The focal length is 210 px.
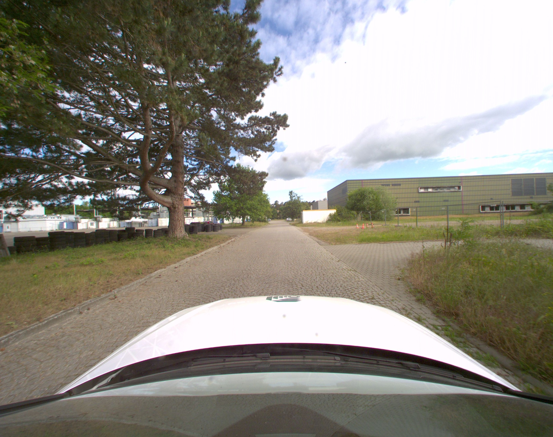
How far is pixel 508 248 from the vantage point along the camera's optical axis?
544 centimetres

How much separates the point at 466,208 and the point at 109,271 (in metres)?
69.3

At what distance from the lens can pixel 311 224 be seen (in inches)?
1355

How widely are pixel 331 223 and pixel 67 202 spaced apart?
1227 inches

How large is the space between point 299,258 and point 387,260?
297 centimetres

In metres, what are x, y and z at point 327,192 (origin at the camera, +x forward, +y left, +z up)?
(74.99, -16.99, 8.82)

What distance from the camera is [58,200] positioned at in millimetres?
10597

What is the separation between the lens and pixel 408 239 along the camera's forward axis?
36.8ft

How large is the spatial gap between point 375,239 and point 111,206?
1871 cm

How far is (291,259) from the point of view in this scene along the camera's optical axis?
7.49m

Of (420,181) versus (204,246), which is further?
(420,181)

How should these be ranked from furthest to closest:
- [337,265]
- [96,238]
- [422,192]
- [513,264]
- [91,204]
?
[422,192] → [91,204] → [96,238] → [337,265] → [513,264]

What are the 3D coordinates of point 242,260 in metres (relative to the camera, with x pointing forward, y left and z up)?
(7.69, 1.42, -1.57)

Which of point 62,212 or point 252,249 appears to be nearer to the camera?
point 252,249

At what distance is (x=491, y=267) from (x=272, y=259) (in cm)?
588

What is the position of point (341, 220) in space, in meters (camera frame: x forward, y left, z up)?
(36.62, -10.85, -0.56)

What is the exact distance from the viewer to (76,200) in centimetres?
1090

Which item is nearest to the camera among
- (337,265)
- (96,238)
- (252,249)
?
(337,265)

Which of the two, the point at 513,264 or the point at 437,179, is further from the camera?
the point at 437,179

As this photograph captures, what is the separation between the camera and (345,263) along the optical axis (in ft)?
22.5

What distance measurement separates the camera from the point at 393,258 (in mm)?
7165

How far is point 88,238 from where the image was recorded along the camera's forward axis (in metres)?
13.4

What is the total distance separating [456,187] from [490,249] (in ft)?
210
